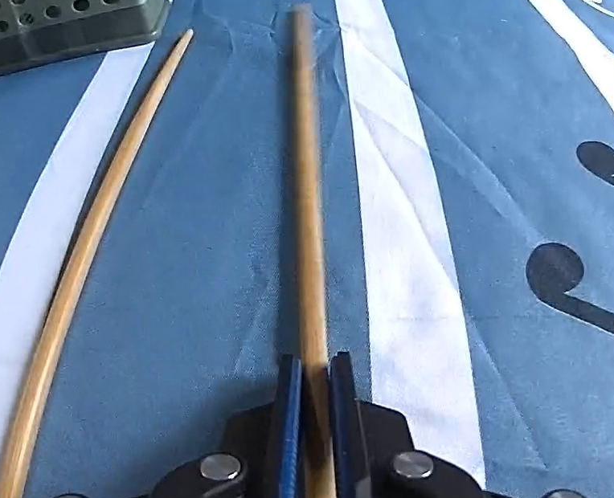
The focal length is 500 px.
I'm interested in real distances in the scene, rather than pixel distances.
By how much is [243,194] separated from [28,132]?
127 mm

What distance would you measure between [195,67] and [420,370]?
7.12 inches

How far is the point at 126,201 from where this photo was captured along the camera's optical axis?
0.178m

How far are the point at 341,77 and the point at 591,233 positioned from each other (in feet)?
0.423

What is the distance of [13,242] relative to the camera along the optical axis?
16.9cm

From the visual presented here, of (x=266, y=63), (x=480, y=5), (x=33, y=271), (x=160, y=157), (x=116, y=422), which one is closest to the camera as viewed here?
(x=116, y=422)

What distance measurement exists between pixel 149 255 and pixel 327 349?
0.226ft

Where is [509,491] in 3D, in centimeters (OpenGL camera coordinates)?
(5.2, -6.2, -10.9)

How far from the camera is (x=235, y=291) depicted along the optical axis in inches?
5.96

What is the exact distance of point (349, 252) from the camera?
15.8cm

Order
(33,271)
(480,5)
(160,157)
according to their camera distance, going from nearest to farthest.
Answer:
(33,271) → (160,157) → (480,5)

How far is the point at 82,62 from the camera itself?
250mm

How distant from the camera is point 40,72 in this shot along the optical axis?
9.80 inches

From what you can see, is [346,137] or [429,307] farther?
[346,137]

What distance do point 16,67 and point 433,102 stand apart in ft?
0.794

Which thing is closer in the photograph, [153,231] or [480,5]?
[153,231]

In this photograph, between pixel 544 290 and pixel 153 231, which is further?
pixel 153 231

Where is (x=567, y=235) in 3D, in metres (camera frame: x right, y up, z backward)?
(0.092, 0.005, -0.158)

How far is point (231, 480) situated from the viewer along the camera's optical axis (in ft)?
0.250

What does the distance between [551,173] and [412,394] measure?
0.108 meters

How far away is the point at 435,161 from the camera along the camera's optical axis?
0.182 meters

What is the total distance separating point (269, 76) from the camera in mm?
223

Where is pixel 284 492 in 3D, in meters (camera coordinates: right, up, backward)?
(-0.004, -0.041, -0.076)
